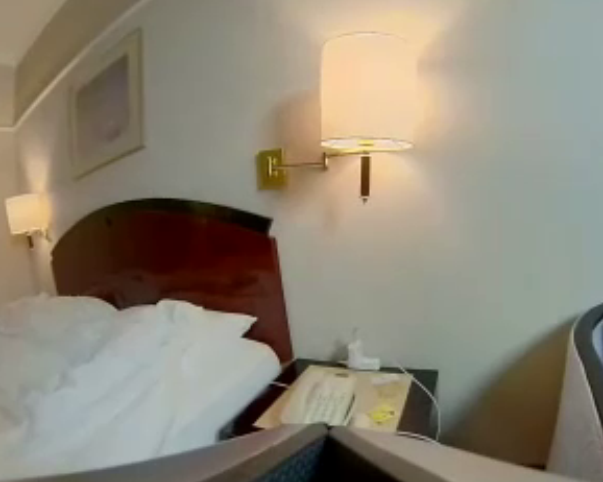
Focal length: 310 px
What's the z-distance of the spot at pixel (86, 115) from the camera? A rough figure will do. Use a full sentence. The spot at pixel (86, 115) sits 161 cm from the camera.
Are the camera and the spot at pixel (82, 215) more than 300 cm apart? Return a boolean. false
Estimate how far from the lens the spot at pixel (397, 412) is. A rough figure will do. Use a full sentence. The camera's distance to the spot at pixel (397, 412) comes out to 72 cm.
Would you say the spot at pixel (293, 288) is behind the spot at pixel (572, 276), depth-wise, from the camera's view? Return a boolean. true
